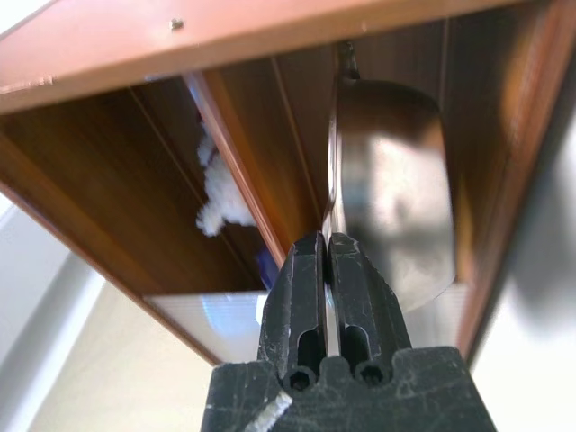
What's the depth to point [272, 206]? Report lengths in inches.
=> ~11.3 inches.
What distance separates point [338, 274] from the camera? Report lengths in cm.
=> ~8.7 centimetres.
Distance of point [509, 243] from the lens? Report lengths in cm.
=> ~21.3 centimetres.
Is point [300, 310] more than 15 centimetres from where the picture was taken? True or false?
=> False.
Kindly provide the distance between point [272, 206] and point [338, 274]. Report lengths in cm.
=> ~20.2 centimetres.
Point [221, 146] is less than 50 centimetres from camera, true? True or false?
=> True.
